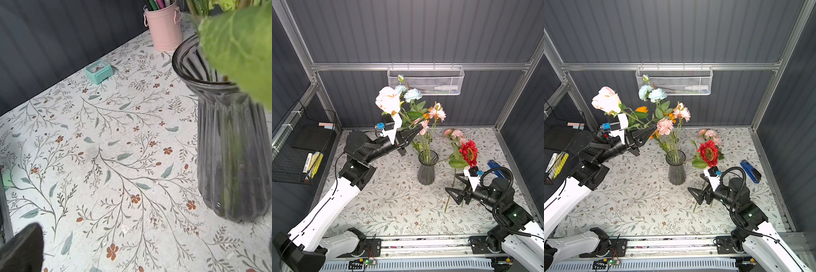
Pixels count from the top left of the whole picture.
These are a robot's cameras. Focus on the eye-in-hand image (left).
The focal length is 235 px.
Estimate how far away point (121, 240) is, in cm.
33.0
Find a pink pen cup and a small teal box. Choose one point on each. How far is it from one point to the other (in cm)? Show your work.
Pink pen cup: pixel (163, 24), depth ≈ 65.6 cm
Small teal box: pixel (98, 71), depth ≈ 64.9 cm
Difference across the image ≈ 21.7 cm
Depth difference = 65.6 − 64.9 = 0.7 cm
Straight-line distance = √(difference across the image² + depth difference²) = √(21.7² + 0.7²) = 21.7 cm
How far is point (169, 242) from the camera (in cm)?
31.1
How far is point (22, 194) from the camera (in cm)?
43.6
